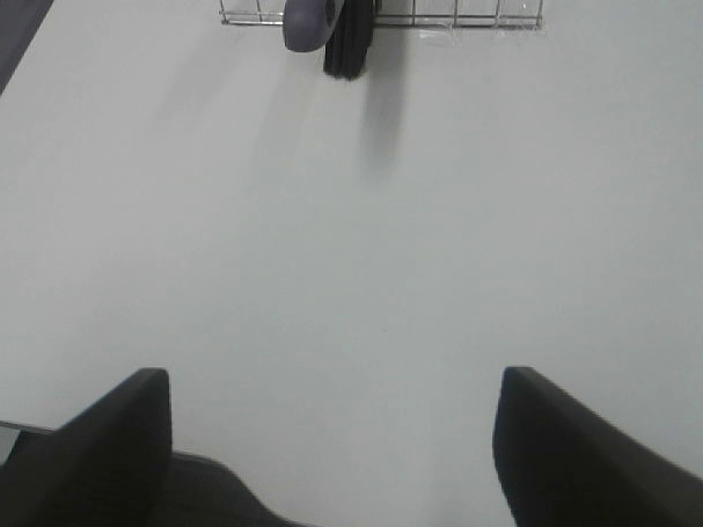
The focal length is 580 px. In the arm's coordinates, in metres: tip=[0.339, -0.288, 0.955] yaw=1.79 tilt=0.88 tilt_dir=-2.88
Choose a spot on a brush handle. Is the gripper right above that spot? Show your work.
Brush handle: pixel (310, 20)
Spot straight below the gripper: (348, 521)
Gap right in the picture ≈ -0.014 m
Gap up in the picture ≈ 0.252 m
Picture right, in the arm's axes = (cos(yaw), sin(yaw)) = (cos(1.79), sin(1.79)) = (-0.217, 0.976)
Picture up, in the arm's axes = (-sin(yaw), cos(yaw)) = (-0.976, -0.217)
Move = gap right * picture right + gap up * picture up = -0.014 * (-0.217, 0.976) + 0.252 * (-0.976, -0.217) = (-0.243, -0.068) m
Goal = tip + move = (0.339, -0.288) + (-0.243, -0.068) = (0.096, -0.356) m
Distance to move = sqrt((-0.243)^2 + (-0.068)^2) = 0.252 m
Lined up (within 0.02 m)? 0.252 >= 0.02, so no
